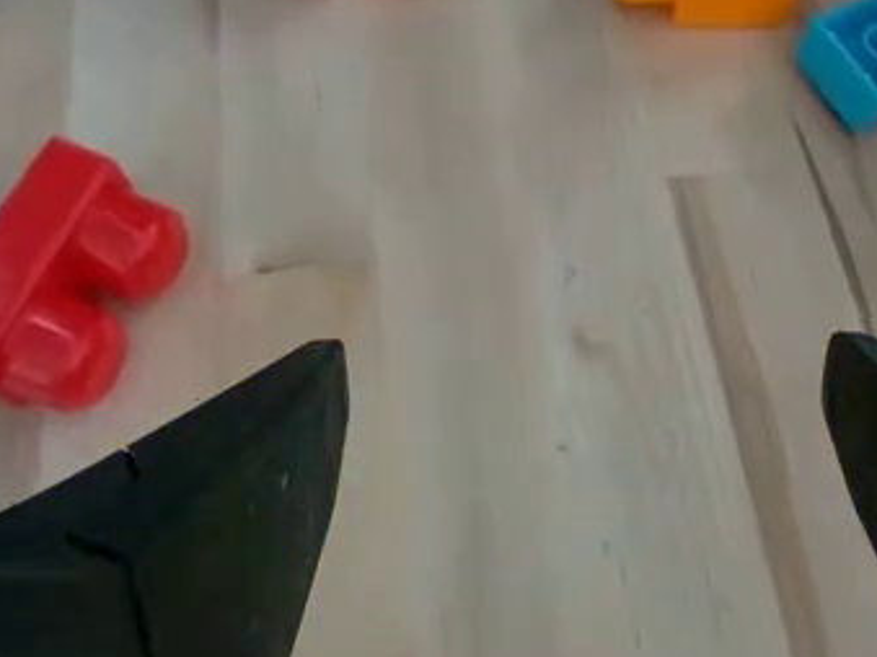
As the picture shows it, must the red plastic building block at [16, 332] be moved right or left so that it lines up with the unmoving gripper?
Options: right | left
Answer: right
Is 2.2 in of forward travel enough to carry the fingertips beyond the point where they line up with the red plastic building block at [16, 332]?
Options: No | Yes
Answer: No
